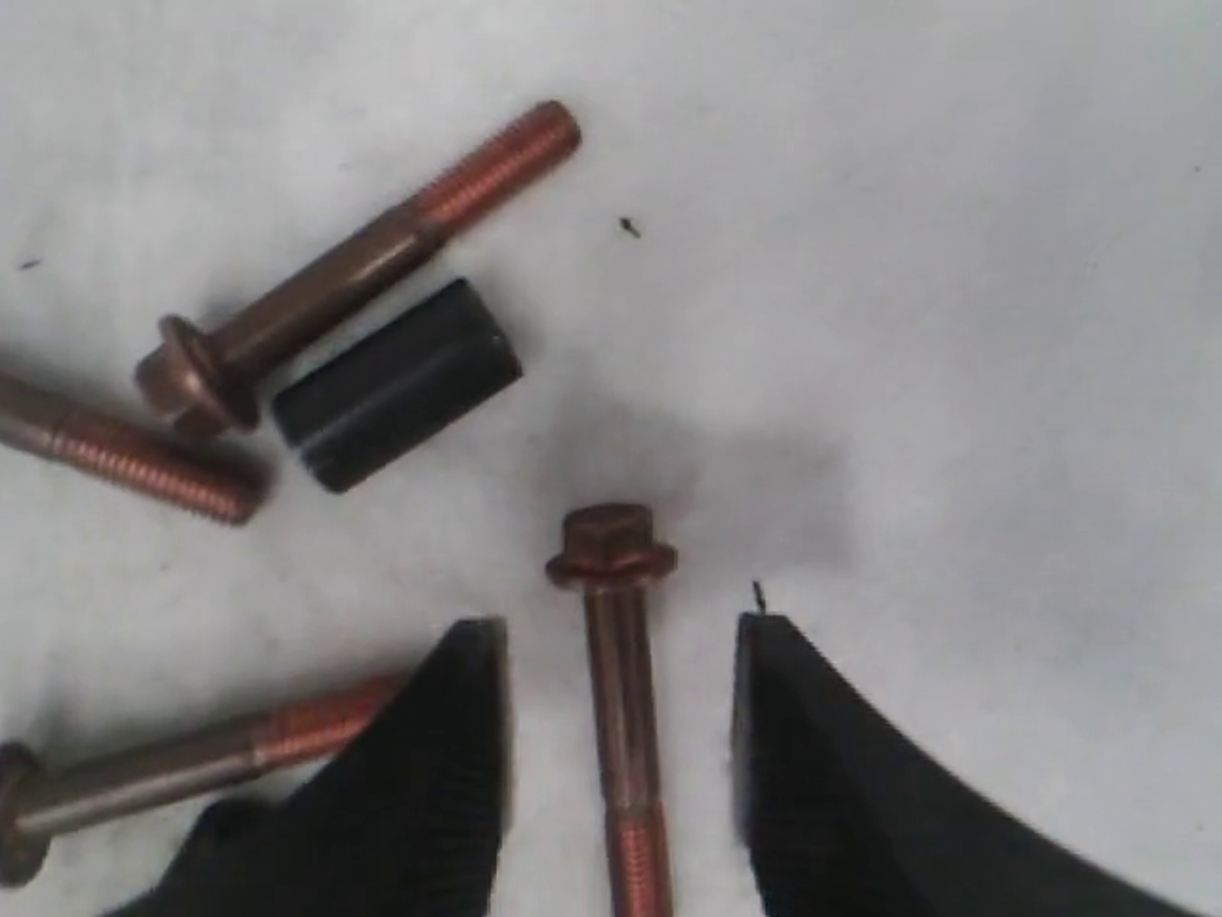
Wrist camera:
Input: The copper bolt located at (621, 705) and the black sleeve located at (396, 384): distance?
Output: Approx. 5.9 cm.
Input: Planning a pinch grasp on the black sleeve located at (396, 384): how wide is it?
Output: Approx. 1.6 cm.
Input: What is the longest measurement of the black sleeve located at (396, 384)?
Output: Approx. 3.3 cm.
